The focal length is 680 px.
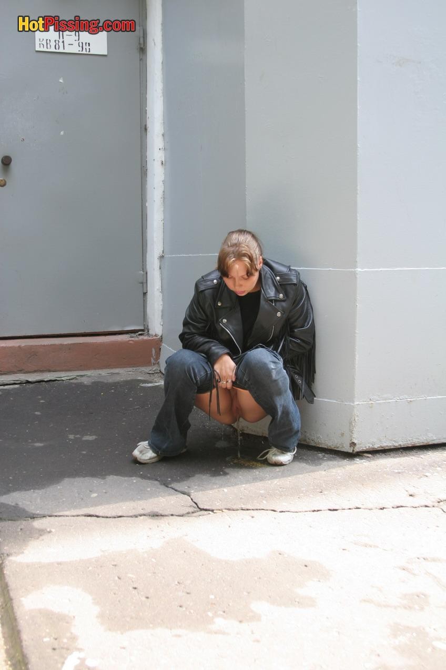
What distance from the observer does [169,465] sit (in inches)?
134

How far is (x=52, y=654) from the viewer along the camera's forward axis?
6.18 ft

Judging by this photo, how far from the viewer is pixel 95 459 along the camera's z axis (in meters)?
3.51

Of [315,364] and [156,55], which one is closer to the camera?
[315,364]

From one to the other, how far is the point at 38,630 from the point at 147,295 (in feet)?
12.0

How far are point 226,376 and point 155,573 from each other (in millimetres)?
1116

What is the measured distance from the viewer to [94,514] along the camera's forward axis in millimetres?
2828

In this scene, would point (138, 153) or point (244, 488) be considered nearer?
point (244, 488)

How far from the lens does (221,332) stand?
3.39 metres

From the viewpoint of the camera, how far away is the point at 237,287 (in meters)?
3.22

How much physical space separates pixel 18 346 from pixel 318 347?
2.46 meters

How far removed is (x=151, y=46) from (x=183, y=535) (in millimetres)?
3898

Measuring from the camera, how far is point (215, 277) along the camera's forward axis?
3.38m

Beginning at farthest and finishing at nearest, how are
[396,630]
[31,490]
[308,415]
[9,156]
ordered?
1. [9,156]
2. [308,415]
3. [31,490]
4. [396,630]

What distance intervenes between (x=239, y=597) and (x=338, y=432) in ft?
4.90

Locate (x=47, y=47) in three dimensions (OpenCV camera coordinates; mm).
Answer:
(-1284, -2097, 4992)

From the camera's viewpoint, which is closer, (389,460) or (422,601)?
(422,601)

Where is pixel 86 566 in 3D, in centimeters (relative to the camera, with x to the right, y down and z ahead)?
(-48, 81, 239)

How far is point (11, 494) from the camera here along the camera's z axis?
304 cm

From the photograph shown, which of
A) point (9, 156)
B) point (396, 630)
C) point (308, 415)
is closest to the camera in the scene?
point (396, 630)

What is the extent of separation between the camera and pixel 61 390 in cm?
480

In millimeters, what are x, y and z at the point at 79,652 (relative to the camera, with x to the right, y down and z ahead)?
(-398, 881, 1898)

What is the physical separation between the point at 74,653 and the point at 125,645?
141mm
